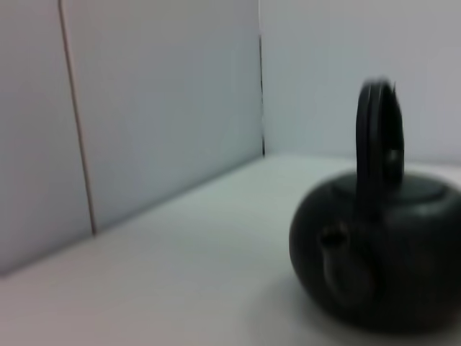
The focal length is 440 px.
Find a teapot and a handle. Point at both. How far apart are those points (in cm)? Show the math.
Teapot: at (375, 233), depth ≈ 26.2 cm
Handle: at (378, 125), depth ≈ 26.6 cm
Difference in the image plane ≈ 6.5 cm
Depth difference = 26.6 - 26.2 = 0.4 cm
Distance = √(difference in the image plane² + depth difference²) = √(6.5² + 0.4²) = 6.5 cm
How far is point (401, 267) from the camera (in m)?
0.26
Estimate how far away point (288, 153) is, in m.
0.79
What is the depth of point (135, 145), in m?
0.53
